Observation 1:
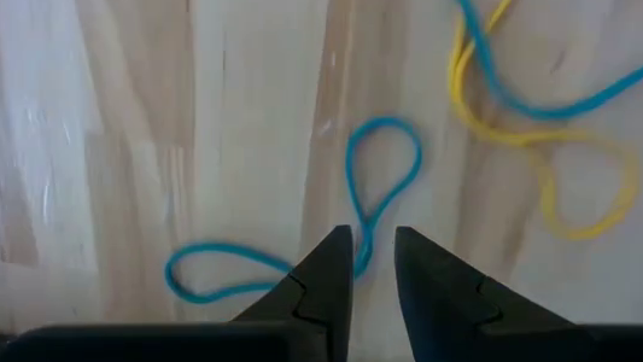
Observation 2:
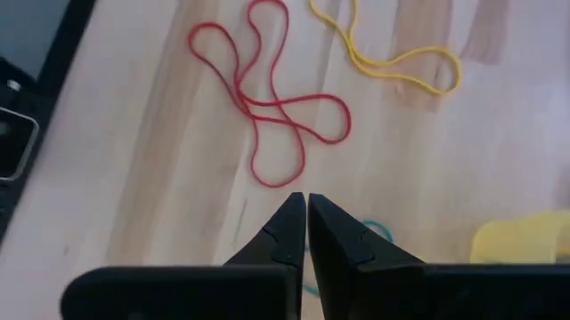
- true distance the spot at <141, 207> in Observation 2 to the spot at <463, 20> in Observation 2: 281 mm
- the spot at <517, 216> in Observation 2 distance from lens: 201 mm
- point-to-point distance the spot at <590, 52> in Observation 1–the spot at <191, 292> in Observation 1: 182 mm
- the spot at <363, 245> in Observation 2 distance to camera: 67 mm
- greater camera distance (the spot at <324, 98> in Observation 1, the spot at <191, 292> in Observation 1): the spot at <191, 292> in Observation 1
